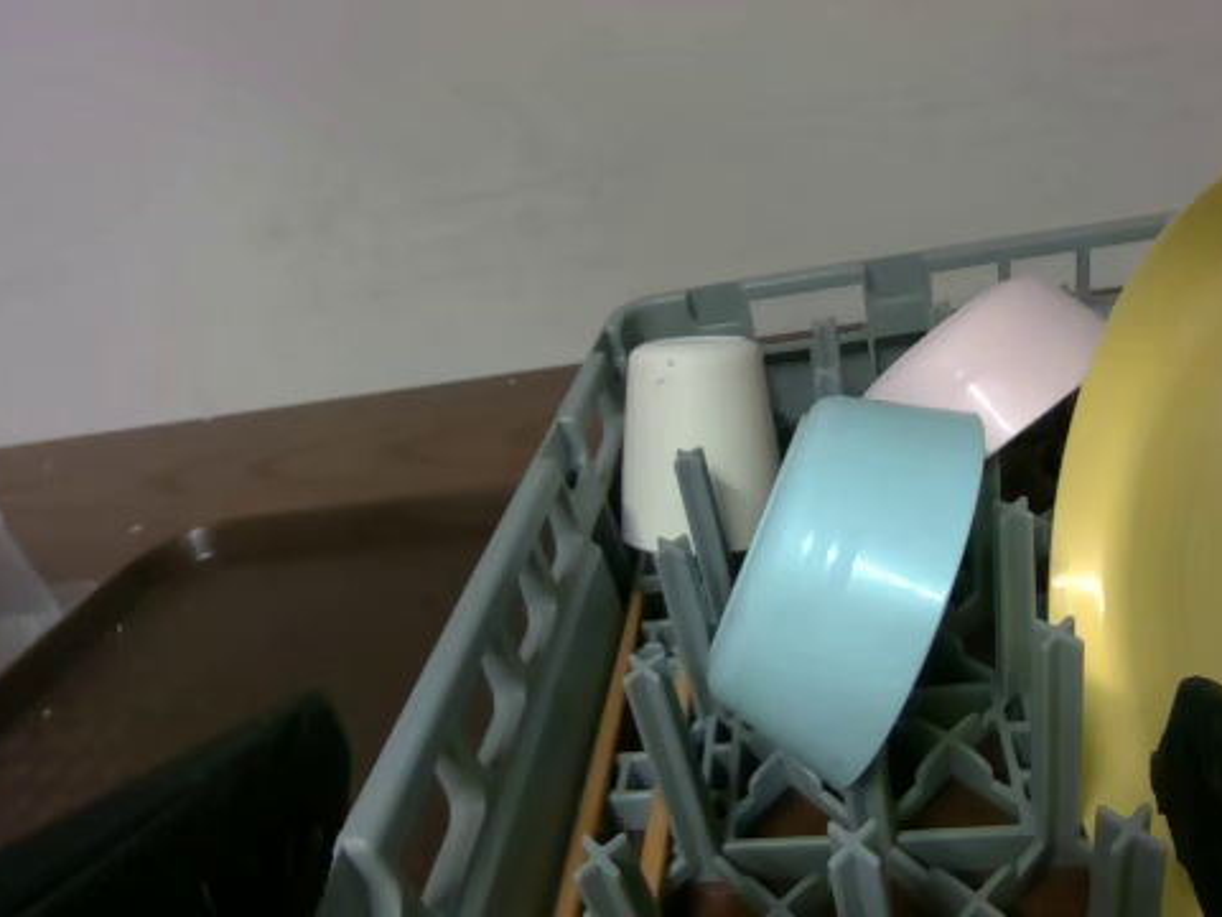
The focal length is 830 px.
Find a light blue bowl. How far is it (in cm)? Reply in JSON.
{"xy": [833, 612], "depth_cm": 20.5}
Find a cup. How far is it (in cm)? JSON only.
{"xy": [996, 365], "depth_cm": 28.8}
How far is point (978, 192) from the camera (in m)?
0.555
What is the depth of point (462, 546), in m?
0.449
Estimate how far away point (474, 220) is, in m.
0.595
